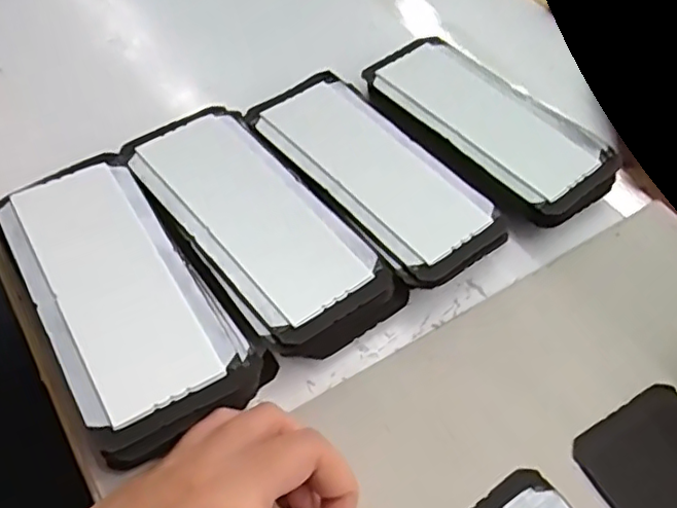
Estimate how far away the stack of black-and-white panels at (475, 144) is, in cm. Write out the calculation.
Endpoints: (375, 61), (596, 201)
Real size ≈ 16.9 cm
Size in the image = √((596 − 375)² + (201 − 61)²) = 262 px
Focal length ≈ 630 px
Depth = focal length × real size ÷ size in the image = 630 × 16.9 ÷ 262 = 40.6 cm
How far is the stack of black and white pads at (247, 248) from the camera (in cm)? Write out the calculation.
Endpoints: (150, 132), (356, 337)
Real size ≈ 16.0 cm
Size in the image = √((356 − 150)² + (337 − 132)²) = 291 px
Depth = focal length × real size ÷ size in the image = 630 × 16.0 ÷ 291 = 34.6 cm
